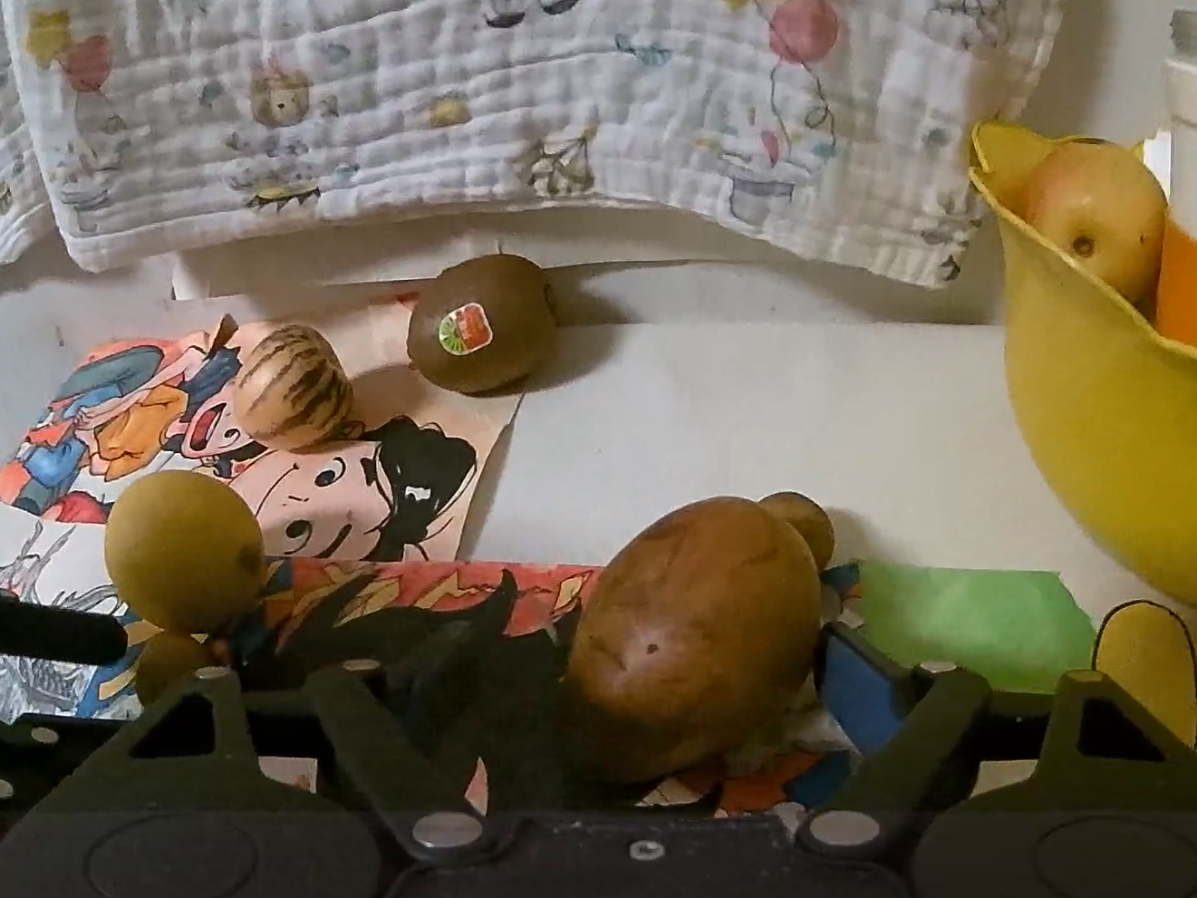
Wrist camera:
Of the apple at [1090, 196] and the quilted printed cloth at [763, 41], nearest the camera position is the apple.
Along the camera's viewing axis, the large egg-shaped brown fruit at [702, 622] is 13.1 cm out.
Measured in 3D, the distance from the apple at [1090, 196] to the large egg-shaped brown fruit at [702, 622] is 17.0 cm.
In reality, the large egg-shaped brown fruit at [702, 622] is 5.0 cm wide.
